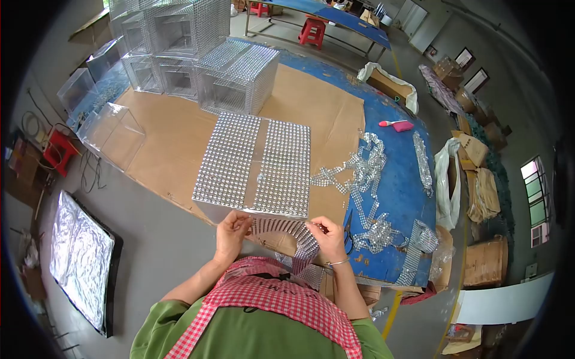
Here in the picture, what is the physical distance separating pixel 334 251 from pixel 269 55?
0.689 metres

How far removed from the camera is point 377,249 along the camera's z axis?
0.655 metres

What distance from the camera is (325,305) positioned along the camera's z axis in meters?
0.243

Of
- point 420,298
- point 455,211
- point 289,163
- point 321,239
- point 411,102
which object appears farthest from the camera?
point 411,102

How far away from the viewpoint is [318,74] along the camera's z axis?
3.183 feet

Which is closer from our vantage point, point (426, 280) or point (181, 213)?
point (426, 280)

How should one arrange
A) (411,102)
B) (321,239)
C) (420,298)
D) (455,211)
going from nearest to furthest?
(321,239) < (420,298) < (455,211) < (411,102)

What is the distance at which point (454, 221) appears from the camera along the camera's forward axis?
0.811 m

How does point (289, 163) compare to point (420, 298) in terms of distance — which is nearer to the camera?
point (289, 163)

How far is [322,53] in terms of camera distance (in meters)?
2.051

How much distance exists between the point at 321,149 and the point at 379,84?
106.7 cm

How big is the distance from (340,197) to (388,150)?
437 mm

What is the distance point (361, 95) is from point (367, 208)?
0.726 meters

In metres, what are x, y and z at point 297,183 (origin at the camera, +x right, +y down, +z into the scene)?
(0.028, 0.002, 0.417)

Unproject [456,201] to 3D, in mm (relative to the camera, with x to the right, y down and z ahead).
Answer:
(1219, 139, 877)

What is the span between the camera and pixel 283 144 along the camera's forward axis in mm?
454

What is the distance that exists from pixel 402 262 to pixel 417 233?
0.170 meters

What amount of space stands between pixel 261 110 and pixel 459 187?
1.388 meters

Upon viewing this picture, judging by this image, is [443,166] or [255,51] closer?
[255,51]

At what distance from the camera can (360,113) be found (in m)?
0.924

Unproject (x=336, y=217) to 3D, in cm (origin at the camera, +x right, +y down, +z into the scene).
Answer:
(19.7, 13.5, 68.1)

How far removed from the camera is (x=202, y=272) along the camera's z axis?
0.306 meters

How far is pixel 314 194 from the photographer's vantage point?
27.54 inches
